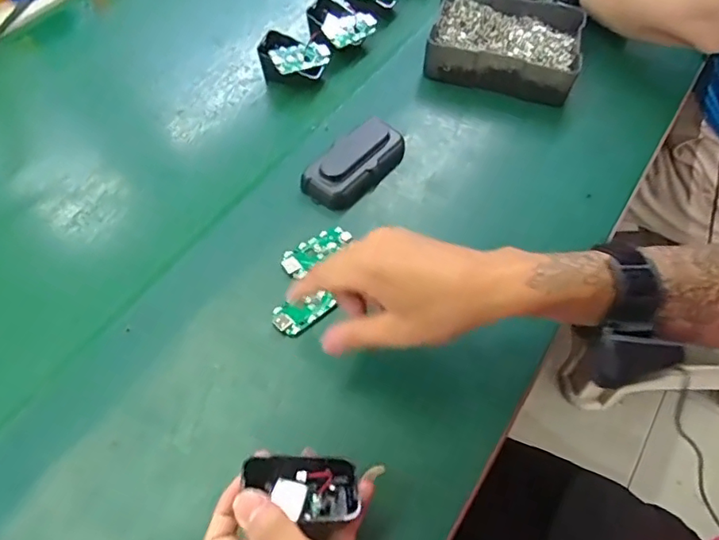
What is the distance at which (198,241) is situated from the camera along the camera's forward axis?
20.04 inches

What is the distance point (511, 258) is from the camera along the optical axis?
1.162 ft

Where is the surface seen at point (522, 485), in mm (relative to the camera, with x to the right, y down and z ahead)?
(182, 240, 602)

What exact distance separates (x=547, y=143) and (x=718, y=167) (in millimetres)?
299

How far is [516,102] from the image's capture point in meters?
0.583

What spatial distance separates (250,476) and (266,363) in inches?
4.10

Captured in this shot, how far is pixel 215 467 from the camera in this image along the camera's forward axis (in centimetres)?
38.3

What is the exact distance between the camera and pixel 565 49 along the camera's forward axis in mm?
587

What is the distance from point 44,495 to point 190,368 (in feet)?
0.398

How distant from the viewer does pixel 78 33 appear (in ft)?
2.639

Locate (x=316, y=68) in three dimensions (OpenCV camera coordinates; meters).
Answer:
(-0.046, -0.218, 0.590)

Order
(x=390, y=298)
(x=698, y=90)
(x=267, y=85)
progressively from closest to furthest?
1. (x=390, y=298)
2. (x=267, y=85)
3. (x=698, y=90)

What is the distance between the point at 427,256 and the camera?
0.345 m

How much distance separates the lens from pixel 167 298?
1.545 feet

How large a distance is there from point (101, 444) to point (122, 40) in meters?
0.625

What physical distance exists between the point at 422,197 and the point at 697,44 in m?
0.349

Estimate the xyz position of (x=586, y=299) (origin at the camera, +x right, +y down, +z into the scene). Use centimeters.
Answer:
(14.6, 1.9, 34.5)

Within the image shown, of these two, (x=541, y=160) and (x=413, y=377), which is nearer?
(x=413, y=377)

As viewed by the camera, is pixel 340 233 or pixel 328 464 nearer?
pixel 328 464

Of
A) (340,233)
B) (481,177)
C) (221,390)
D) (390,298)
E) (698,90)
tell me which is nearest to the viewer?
(390,298)

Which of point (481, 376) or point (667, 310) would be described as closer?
point (667, 310)

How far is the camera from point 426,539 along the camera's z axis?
353 mm

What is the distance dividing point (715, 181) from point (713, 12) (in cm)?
23.5
